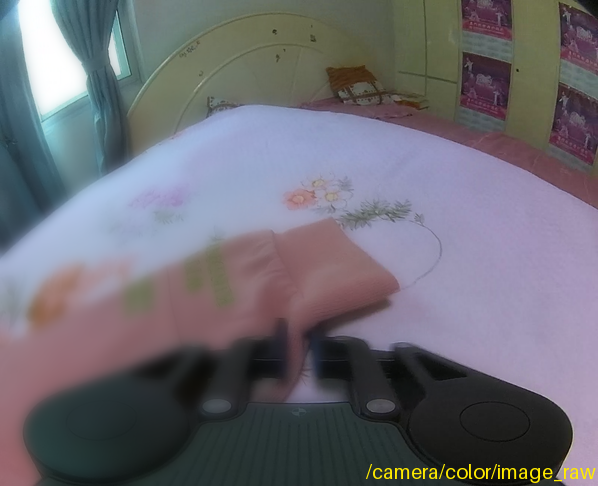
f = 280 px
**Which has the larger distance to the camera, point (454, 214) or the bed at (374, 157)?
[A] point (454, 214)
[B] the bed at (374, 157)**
B

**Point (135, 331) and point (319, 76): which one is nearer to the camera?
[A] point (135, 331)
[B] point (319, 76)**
A

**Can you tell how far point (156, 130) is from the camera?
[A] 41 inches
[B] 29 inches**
A

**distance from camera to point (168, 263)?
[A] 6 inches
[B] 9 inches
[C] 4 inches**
B

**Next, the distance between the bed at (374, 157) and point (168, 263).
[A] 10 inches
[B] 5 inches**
A

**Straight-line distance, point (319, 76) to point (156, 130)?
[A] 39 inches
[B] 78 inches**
A

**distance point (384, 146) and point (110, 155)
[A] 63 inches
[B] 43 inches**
B

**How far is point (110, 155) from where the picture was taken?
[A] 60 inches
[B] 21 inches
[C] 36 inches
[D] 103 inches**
C

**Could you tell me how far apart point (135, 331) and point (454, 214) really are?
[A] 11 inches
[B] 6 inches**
A

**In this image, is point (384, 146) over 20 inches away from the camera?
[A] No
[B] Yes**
A

